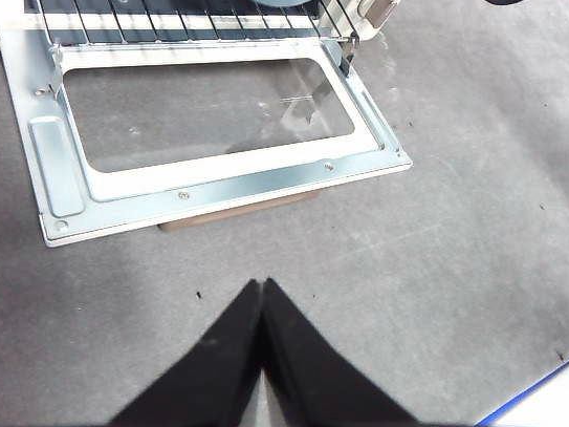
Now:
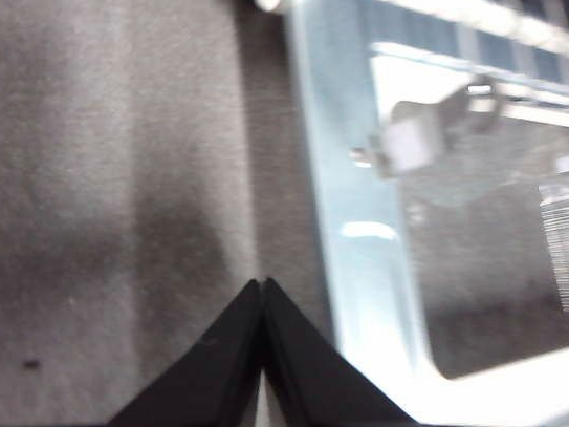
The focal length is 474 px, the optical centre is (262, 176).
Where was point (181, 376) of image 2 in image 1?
on the gripper
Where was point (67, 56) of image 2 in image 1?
out of view
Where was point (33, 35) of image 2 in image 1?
out of view
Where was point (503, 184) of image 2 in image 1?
[206, 109]
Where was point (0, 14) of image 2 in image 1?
out of view
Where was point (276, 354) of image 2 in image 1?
on the gripper
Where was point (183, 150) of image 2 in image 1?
out of view
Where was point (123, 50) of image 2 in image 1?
out of view
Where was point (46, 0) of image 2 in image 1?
out of view
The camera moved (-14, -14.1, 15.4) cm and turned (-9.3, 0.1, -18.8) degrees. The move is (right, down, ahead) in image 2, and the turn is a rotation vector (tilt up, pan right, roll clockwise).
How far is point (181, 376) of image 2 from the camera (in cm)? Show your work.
Match in image 1: it moves with the camera, so can't triangulate
Estimated depth ~ 7.9 cm
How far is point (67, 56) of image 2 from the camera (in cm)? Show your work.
Match in image 1: out of view, so can't triangulate
Estimated depth ~ 14.9 cm
